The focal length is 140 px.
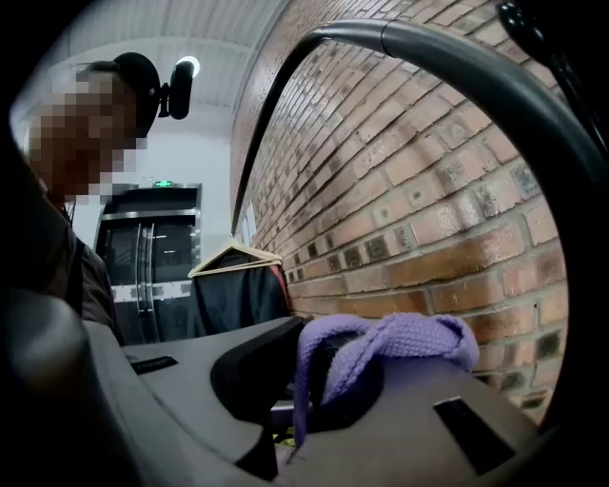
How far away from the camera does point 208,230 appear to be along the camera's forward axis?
2.263 m

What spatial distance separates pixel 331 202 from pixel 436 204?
0.850ft

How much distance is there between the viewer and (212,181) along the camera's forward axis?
253.7 centimetres

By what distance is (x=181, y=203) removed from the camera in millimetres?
2159

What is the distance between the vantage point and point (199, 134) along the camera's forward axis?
2664 mm

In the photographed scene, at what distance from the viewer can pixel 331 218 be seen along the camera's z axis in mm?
401

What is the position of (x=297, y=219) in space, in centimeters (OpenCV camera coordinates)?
(-2.6, -9.5, 55.6)

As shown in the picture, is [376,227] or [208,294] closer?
[376,227]

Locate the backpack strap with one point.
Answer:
[401, 338]

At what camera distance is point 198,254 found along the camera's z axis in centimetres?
211.7

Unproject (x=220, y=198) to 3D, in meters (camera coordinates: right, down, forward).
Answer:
(-1.648, -0.888, 2.531)

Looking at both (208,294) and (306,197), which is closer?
(306,197)

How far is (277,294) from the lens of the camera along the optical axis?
23.78 inches

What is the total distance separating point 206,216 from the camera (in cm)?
230.1

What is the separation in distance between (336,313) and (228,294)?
48.4 cm

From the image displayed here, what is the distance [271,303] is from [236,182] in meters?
1.902

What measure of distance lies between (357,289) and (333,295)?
9.4 centimetres

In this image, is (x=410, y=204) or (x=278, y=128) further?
(x=278, y=128)
